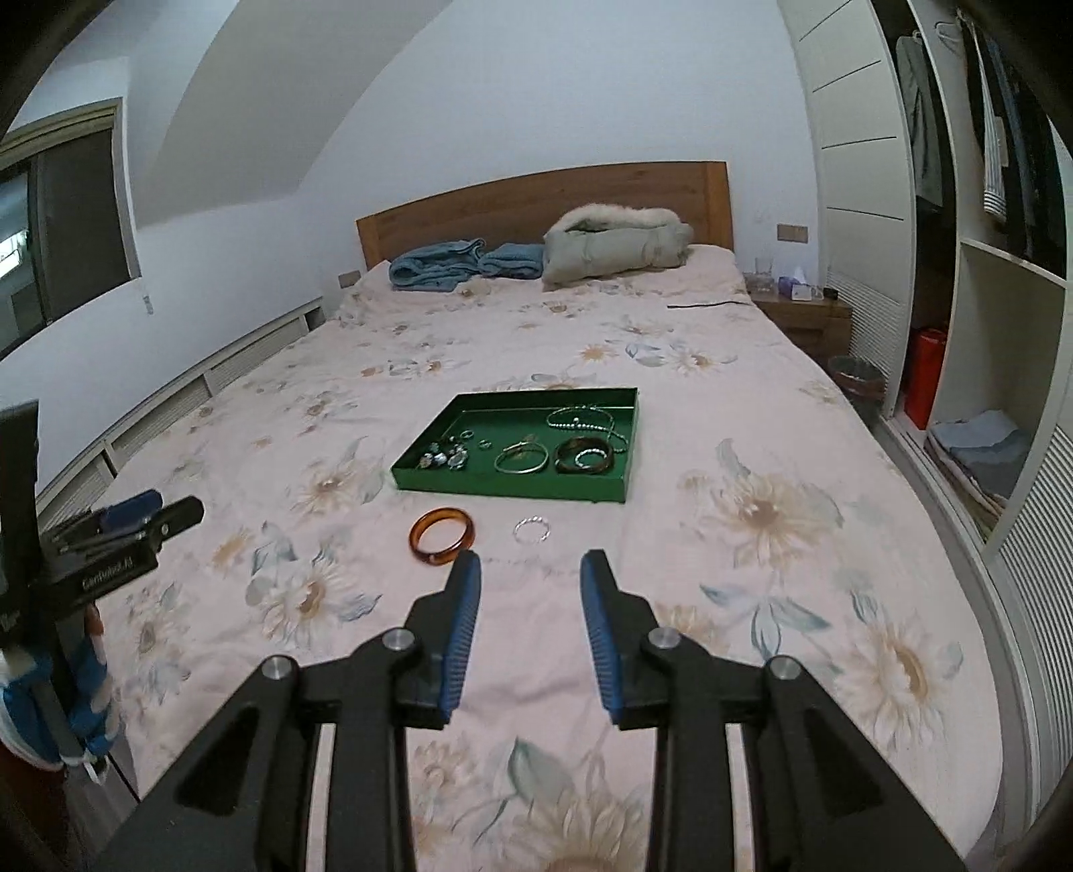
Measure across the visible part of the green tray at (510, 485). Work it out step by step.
Real span ≈ 30.8 cm
Edges: (416, 439), (632, 445)
Span in pixels = √((632 − 416)² + (445 − 439)²) = 216 px
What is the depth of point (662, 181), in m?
1.450
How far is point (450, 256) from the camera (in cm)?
157.7
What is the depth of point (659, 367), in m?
0.718
